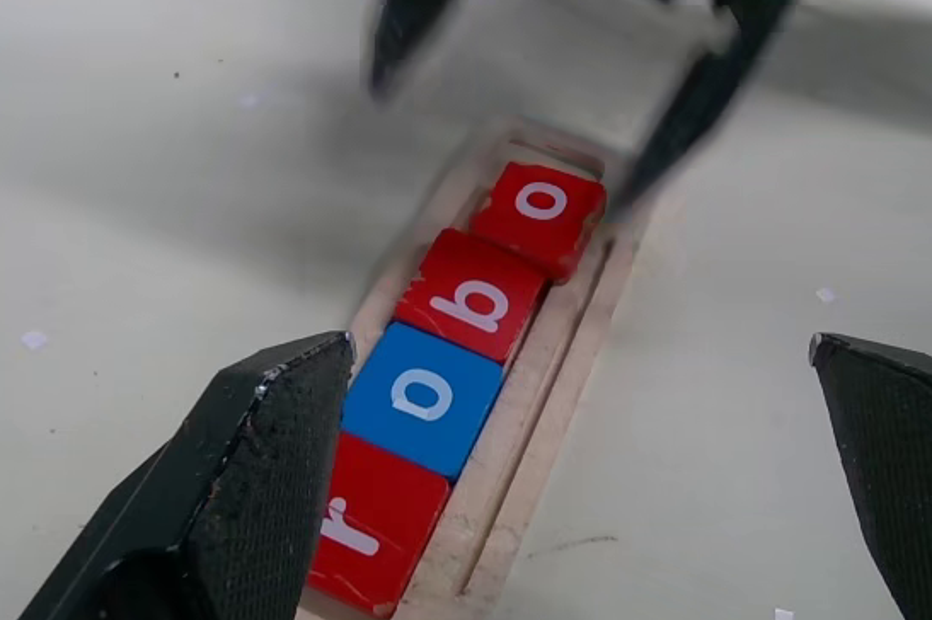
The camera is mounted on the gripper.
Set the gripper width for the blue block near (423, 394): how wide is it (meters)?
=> I'd estimate 0.031 meters.
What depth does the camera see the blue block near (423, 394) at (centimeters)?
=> About 15.8 centimeters from the camera.
